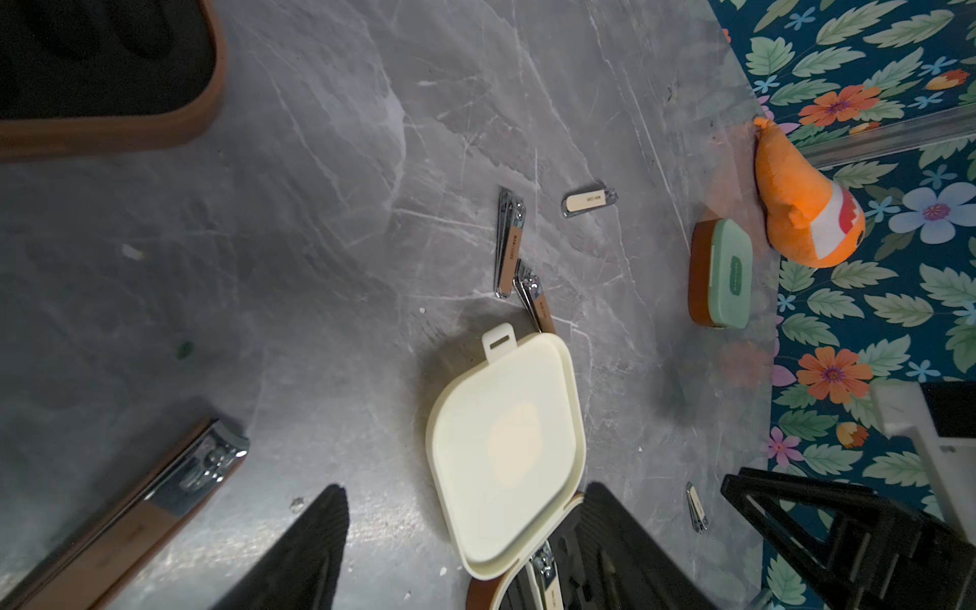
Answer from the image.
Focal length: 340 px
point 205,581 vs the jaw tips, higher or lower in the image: Lower.
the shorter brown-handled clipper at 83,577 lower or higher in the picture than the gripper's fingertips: Lower.
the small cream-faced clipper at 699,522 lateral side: Right.
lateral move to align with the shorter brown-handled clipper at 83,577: 0.111 meters to the left.
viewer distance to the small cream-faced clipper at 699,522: 0.382 meters.
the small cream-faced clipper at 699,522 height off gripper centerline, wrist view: 0.286 meters down.
